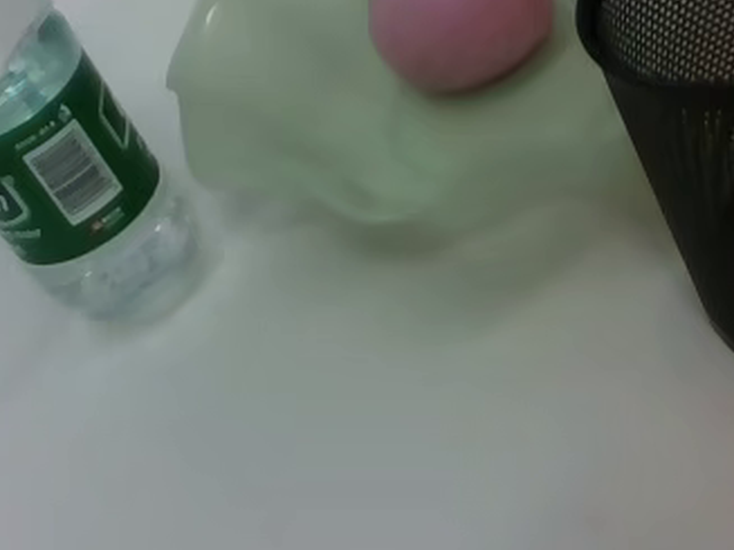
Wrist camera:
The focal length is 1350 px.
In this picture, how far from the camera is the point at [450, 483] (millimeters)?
Looks like 375 mm.
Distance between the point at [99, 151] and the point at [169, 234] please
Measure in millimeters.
Somewhere around 43 mm.
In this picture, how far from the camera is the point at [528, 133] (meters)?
0.46 m, roughly.
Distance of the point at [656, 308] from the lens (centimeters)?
39 cm or so.
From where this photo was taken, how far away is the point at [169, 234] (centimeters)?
Depth: 45 cm.
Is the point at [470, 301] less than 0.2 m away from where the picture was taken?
no
